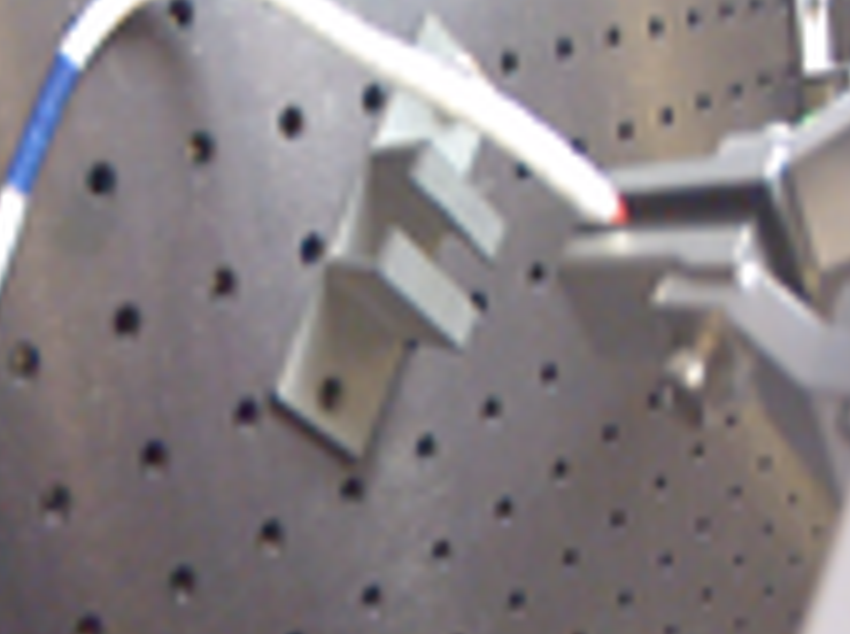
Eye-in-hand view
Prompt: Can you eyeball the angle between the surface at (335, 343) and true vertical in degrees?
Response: 87

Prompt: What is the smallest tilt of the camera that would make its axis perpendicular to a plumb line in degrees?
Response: 53

